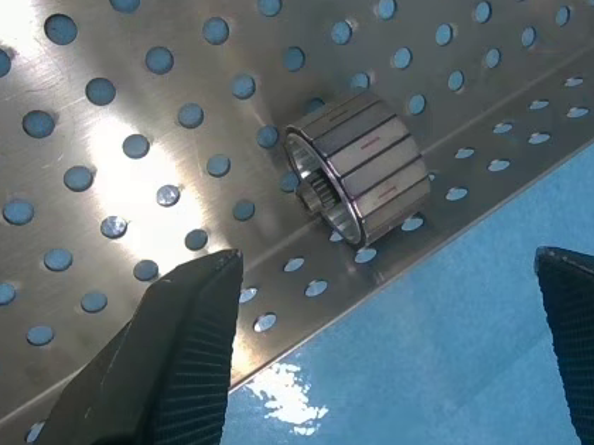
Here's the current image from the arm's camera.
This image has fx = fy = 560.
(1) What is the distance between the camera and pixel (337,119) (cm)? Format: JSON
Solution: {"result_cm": 14}
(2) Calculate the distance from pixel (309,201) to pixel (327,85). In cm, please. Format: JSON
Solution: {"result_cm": 3}
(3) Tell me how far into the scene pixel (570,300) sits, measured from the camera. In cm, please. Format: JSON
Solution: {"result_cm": 9}
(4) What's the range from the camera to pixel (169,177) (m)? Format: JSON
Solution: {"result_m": 0.15}
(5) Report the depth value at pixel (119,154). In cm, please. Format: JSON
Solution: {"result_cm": 14}
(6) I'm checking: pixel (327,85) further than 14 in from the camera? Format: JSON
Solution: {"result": false}
